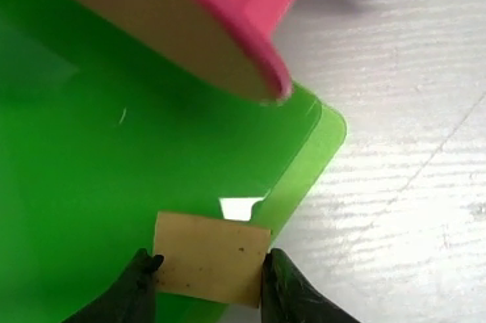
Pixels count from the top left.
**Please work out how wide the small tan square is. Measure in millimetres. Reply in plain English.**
About 29 millimetres, judging by the image.

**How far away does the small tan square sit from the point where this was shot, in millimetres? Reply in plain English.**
Roughly 135 millimetres from the viewpoint.

